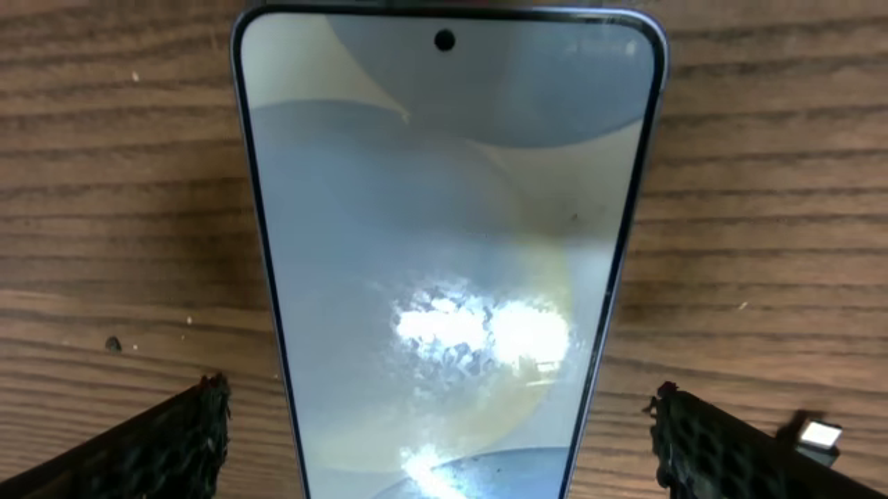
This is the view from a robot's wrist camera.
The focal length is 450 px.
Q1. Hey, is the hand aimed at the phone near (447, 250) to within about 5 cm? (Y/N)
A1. Y

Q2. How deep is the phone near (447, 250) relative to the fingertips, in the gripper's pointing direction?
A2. approximately 0.013 m

